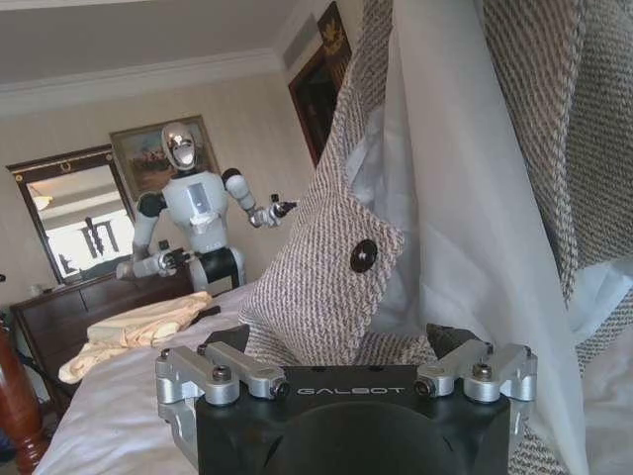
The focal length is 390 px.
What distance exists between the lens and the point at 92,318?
2.807 m

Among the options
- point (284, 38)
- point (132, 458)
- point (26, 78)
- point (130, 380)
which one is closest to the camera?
point (132, 458)

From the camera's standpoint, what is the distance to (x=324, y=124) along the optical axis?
13.076 ft

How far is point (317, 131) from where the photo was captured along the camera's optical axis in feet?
12.954

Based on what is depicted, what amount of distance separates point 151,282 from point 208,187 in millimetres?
1500

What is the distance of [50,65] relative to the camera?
9.572 ft

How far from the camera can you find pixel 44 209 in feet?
9.919

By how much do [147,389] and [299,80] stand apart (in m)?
3.500

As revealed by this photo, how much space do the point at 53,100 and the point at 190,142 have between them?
2.176 m

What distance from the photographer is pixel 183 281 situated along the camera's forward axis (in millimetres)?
3107

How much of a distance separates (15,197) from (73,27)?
1351 mm

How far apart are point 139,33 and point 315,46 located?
1384 mm

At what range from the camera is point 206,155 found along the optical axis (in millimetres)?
3627

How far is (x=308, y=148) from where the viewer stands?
403.1cm

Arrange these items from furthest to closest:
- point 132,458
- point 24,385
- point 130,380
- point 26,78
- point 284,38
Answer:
point 284,38 > point 26,78 > point 24,385 > point 130,380 > point 132,458

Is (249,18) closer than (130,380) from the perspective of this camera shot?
No

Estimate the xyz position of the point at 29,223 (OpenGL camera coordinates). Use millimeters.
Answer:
(-2243, 157, -2988)

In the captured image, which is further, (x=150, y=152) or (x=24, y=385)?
(x=150, y=152)

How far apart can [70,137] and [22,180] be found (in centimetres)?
50.2

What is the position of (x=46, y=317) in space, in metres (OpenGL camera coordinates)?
(-1.900, -0.515, -2.698)

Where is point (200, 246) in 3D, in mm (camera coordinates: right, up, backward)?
(-574, -17, -1887)

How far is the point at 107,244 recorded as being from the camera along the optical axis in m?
3.202

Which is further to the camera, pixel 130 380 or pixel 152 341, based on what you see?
pixel 152 341
